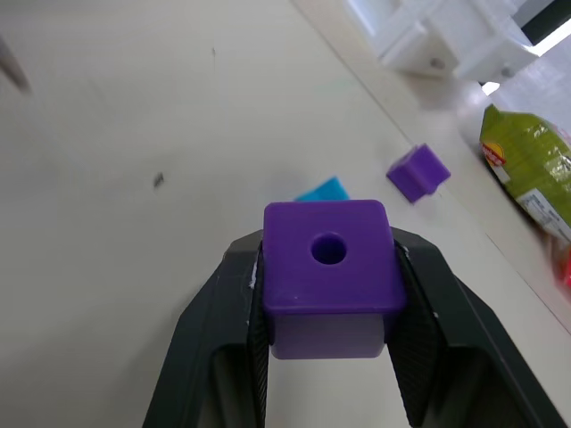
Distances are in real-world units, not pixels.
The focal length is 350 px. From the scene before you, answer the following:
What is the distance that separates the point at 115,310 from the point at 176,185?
5.1 cm

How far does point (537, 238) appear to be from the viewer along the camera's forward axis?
0.37 m

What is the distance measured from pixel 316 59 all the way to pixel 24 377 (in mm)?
262

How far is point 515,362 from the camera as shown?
5.7cm

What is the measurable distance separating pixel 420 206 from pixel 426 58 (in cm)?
22.7

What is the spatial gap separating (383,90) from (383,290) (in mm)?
293

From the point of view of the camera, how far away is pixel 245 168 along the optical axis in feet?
0.52

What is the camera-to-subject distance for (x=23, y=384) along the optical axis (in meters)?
0.08

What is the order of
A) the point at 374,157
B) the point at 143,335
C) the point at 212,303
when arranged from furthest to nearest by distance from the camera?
the point at 374,157 > the point at 143,335 > the point at 212,303

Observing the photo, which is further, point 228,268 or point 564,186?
point 564,186

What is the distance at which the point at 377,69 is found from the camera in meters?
0.35

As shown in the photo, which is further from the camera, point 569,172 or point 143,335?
point 569,172

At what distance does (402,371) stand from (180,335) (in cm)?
4.6

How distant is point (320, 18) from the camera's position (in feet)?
1.07

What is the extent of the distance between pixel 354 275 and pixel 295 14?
0.941ft

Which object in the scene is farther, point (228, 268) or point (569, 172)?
point (569, 172)

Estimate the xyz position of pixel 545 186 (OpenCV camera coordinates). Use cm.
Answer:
(26.6, -2.5, 35.3)

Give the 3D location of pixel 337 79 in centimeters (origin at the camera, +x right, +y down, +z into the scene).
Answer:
(4.1, -10.4, 27.6)

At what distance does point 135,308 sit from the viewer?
0.10 metres

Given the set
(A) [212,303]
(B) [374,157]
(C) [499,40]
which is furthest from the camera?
(C) [499,40]

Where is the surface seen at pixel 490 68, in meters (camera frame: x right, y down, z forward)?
(0.211, -0.148, 0.356)

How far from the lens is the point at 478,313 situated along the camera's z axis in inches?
2.40

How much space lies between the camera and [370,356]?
88 mm
